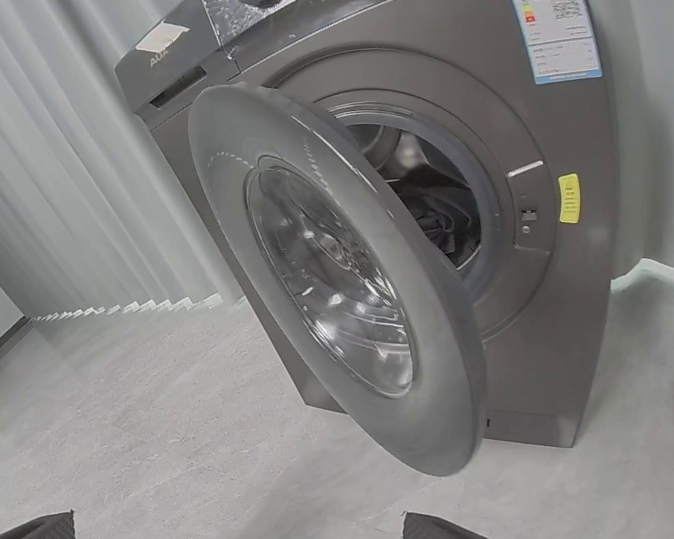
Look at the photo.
Which of the surface at (173, 405) or the surface at (170, 314) is the shorter distance from the camera? Return JSON.
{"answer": "surface at (173, 405)"}
Find the depth of the surface at (506, 405). (Unit: inches) A rough figure will do. Return JSON.
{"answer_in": 22}
depth from camera for the surface at (4, 98)
(Unit: inches) A rough figure will do. Return JSON.
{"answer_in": 45}
What's the straight distance from the surface at (170, 314) over to the surface at (158, 260)? (Unit: inches) A rough figure will do. Return JSON.
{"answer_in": 12}
Could you estimate how far the surface at (141, 47) is from the camera? (Unit: inches) A rough figure will do. Return JSON.
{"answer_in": 17}
In this picture, how far from the camera is the surface at (158, 260)? (Unit: inches) A rough figure will do. Return JSON.
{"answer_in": 60}
